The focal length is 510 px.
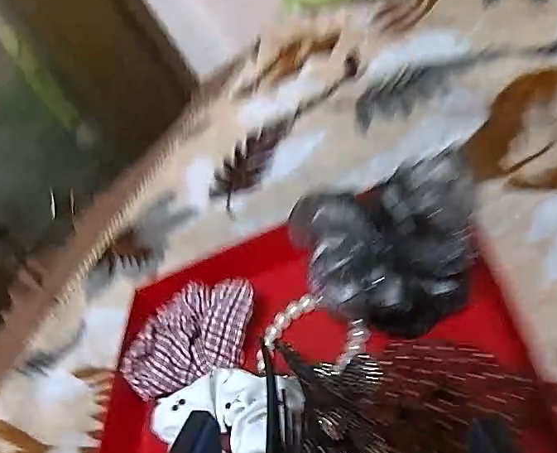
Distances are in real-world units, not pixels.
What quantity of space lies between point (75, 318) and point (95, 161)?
22.21 inches

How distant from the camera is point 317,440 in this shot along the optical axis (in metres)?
0.197

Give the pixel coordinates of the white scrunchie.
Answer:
(229, 412)

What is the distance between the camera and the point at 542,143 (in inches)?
12.36

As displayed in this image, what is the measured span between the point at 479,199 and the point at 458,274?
0.094 metres

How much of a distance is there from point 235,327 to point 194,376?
38mm

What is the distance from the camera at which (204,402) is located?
24.3 cm

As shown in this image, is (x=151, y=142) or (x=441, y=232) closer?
(x=441, y=232)

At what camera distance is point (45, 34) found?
0.866 m

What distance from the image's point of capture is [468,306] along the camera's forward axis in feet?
0.812

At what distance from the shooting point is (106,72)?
3.183ft

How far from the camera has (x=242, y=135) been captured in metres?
0.529

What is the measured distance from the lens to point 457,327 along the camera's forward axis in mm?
244

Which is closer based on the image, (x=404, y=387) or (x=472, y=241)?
(x=404, y=387)

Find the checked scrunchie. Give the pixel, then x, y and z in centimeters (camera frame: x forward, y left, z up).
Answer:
(195, 330), at (30.2, 5.1, -6.2)

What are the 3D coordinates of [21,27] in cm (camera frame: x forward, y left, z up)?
(82.9, 49.5, 38.7)

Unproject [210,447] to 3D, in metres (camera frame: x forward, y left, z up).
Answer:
(0.107, 0.016, -0.049)

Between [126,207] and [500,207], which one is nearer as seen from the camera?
[500,207]

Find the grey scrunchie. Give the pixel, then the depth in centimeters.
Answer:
[395,247], 24.4 centimeters

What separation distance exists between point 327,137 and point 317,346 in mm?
219
